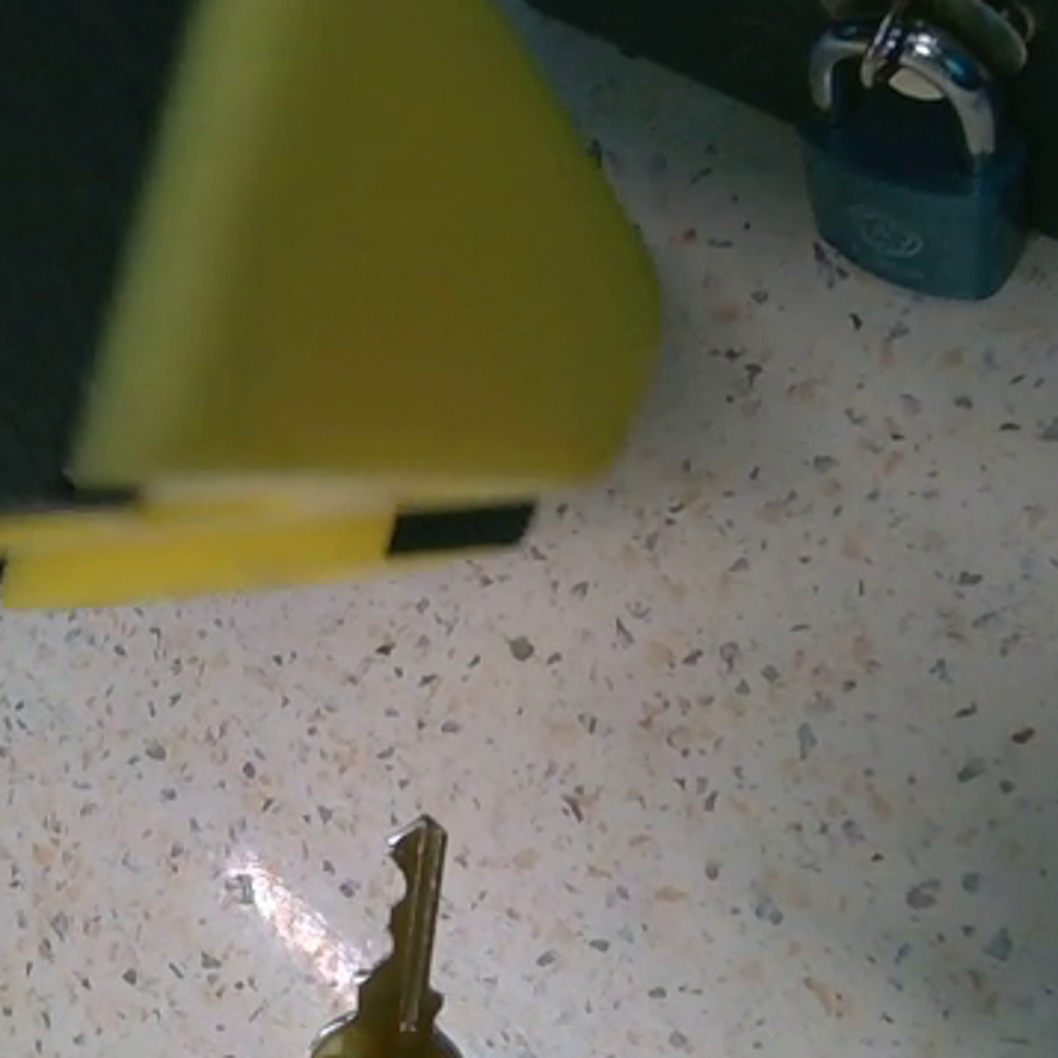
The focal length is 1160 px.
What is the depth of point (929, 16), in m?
0.109
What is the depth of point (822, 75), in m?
0.122
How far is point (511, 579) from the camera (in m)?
0.173
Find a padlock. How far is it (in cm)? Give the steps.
Position in the image: (914, 182)
Opposite edges: (803, 154), (1025, 162)
Size in pixels = sqrt((1025 - 803)^2 + (162 - 154)^2) = 222 px
Physical size: about 2.4 cm
Distance = focal length * physical size / size in pixels = 1160 * 2.4 / 222 = 12.5 cm
